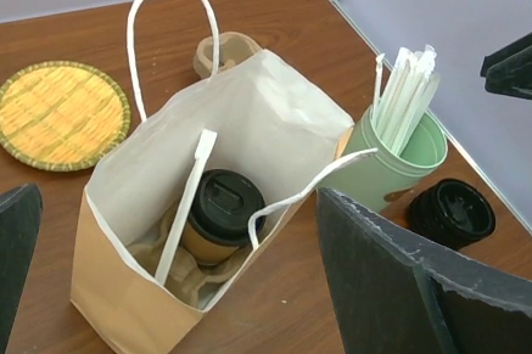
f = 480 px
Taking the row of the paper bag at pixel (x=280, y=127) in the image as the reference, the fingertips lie below it.
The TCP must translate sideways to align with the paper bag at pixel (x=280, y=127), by 8.5 cm to the right.
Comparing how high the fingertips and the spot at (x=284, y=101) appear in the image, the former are lower.
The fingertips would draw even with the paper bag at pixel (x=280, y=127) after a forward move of 21.8 cm.
